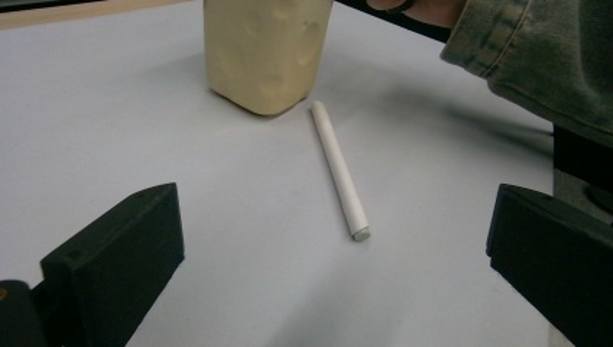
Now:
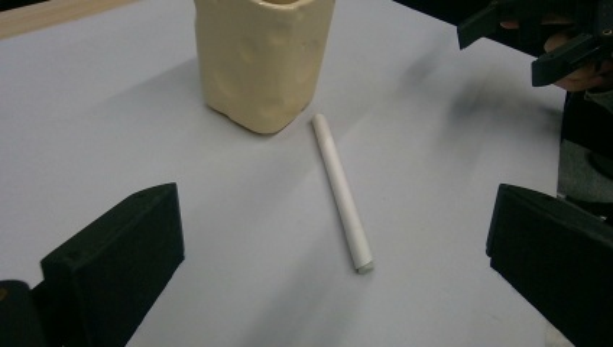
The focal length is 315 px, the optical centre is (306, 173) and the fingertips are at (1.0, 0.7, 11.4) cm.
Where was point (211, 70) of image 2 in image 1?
[216, 49]
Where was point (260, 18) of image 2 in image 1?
out of view
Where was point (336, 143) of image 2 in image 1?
[334, 127]
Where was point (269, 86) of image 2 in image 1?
[271, 61]
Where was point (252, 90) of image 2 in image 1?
[254, 66]
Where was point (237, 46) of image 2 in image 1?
[243, 20]
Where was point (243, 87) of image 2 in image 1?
[246, 64]
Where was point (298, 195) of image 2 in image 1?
[296, 171]
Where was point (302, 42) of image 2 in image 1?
[304, 21]
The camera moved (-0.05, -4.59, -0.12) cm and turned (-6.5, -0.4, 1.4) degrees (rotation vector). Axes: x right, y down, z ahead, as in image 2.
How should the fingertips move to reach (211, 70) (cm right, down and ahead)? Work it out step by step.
In image 1: (216, 49)
Lens distortion: small
With the camera's turn undone = (216, 49) rotated by (6.5, 0.4, -1.4) degrees = (210, 8)
Parallax in y = 8 − 70 = -62 px
Pixels from centre = 8 − 173 = -165 px
Depth = (focal length × move down − pixels from centre × move ahead) ÷ parallax = (315 × (-4.59) − (-165) × (-0.12)) ÷ (-62) = (-1445.85 − 19.8) ÷ (-62) = -1465.65 ÷ (-62) = 23.6 cm
Right of the camera = (x − centre x) × depth ÷ focal length = (211 − 306) × 23.6 ÷ 315 = -7.1 cm
Down from the camera = (y − centre y) × depth ÷ focal length = (70 − 173) × 23.6 ÷ 315 = -7.7 cm
Offset = (right, down, depth) − fingertips = (-7.1, -7.7, 23.6) − (1.0, 0.7, 11.4) = (-8.1, -8.4, 12.2) cm
Is that point where the fingertips would close? no
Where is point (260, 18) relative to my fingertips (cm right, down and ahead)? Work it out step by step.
In image 1: out of view, so can't triangulate
Depth by eye ≈ 18.8 cm
Right of the camera ≈ -2.7 cm
Down from the camera ≈ -9.4 cm
Offset = (right, down, depth) − fingertips = (-2.7, -9.4, 18.8) − (1.0, 0.7, 11.4) = (-3.7, -10.1, 7.4) cm
Is that point where the fingertips would close? no
